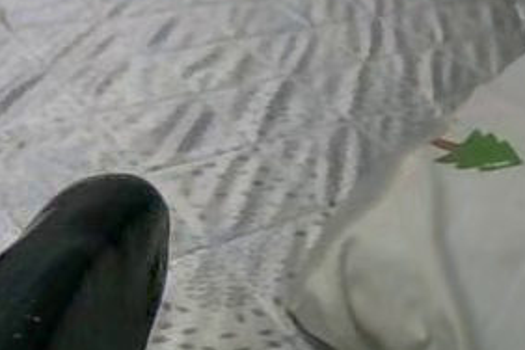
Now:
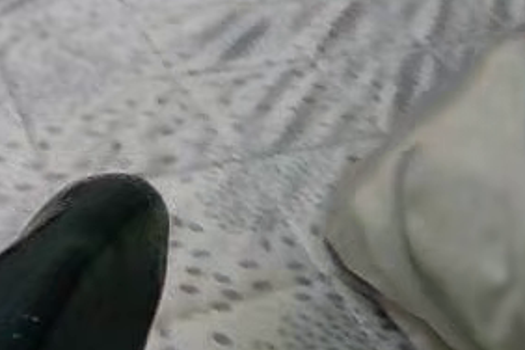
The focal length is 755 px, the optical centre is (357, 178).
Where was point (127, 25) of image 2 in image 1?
[92, 127]
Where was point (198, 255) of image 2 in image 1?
[187, 333]
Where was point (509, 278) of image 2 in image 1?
[427, 335]
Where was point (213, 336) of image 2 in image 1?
out of view
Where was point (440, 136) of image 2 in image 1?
[369, 231]
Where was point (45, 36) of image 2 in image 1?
[23, 146]
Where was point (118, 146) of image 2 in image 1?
hidden
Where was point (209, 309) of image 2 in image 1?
out of view
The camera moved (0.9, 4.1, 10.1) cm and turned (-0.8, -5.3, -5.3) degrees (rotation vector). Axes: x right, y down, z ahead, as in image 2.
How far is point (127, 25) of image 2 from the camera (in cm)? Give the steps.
Same point in image 1: (92, 127)
Lens distortion: small
With the camera's turn undone = (92, 127) rotated by (0.8, 5.3, 5.3) degrees = (174, 97)
Shift in y = 97 − 25 = 72 px
Pixels from centre = 97 − 178 = -81 px
Depth = (focal length × move down − pixels from centre × move ahead) ÷ shift = (755 × 4.1 − (-81) × 10.1) ÷ 72 = (3095.5 − (-818.1)) ÷ 72 = 3913.6 ÷ 72 = 54.4 cm
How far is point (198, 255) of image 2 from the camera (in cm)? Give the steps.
Same point in image 1: (187, 333)
Lens distortion: small
With the camera's turn undone = (187, 333) rotated by (0.8, 5.3, 5.3) degrees = (247, 307)
Shift in y = 307 − 255 = 52 px
Pixels from centre = 307 − 178 = 129 px
Depth = (focal length × move down − pixels from centre × move ahead) ÷ shift = (755 × 4.1 − 129 × 10.1) ÷ 52 = (3095.5 − 1302.9) ÷ 52 = 1792.6 ÷ 52 = 34.5 cm
